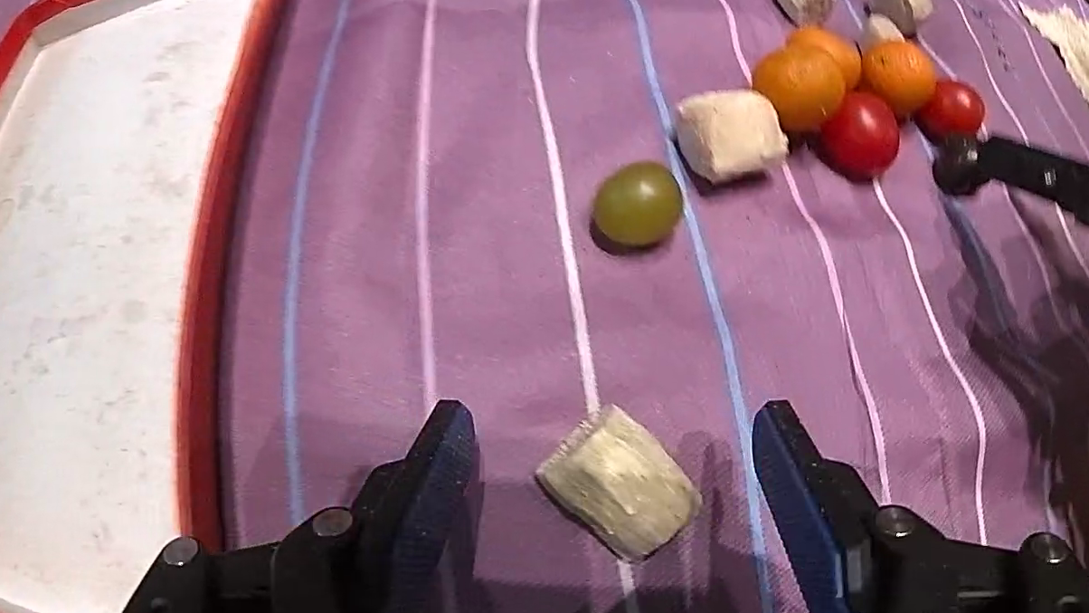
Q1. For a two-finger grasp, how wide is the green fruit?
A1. That'd be about 2.7 centimetres.

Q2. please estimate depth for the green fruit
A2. I'd say 16.2 centimetres.

